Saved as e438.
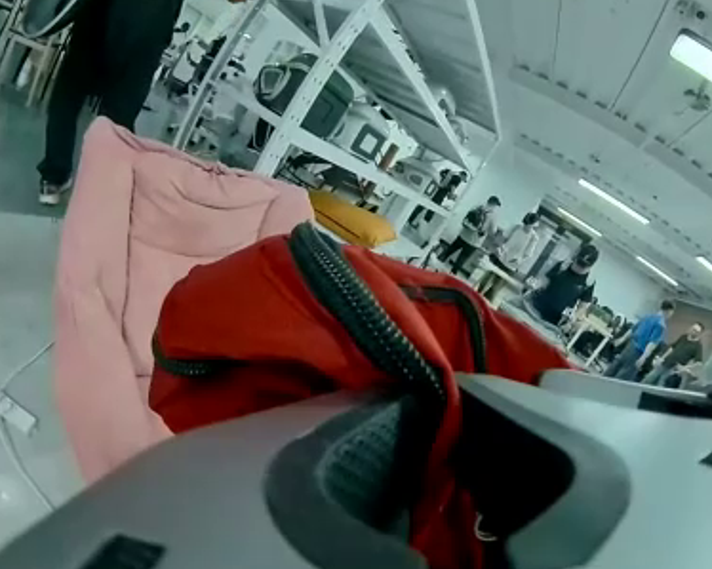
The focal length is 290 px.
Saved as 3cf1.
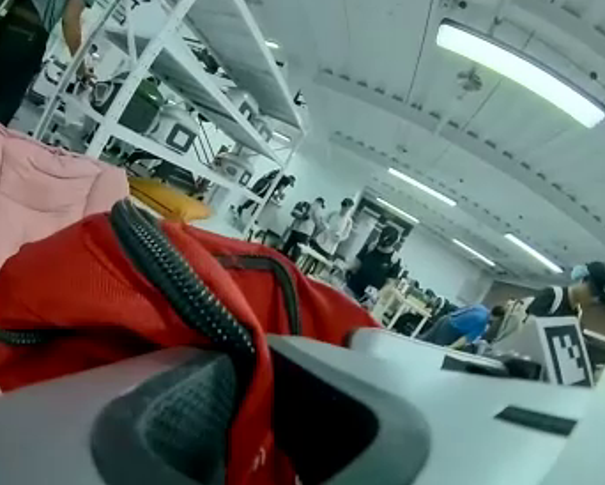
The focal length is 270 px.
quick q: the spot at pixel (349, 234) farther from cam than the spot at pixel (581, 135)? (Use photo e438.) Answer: no
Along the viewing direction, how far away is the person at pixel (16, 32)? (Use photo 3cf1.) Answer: 0.52 m
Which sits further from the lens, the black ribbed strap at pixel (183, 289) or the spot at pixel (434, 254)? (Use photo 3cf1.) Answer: the spot at pixel (434, 254)
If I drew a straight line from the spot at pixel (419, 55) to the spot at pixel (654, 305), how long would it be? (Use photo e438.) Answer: 5.27 m
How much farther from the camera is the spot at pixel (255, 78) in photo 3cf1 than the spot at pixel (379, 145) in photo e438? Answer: 0.46 m
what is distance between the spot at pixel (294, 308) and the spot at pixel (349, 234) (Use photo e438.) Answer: 1.25 m
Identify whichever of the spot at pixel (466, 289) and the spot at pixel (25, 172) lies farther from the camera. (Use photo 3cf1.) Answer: the spot at pixel (466, 289)
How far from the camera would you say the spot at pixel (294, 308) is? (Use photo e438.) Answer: 0.11 m
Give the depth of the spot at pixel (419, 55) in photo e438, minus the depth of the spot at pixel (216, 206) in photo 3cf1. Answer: -1.22 m
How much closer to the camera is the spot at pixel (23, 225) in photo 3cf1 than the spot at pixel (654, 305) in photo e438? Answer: 2.66 m
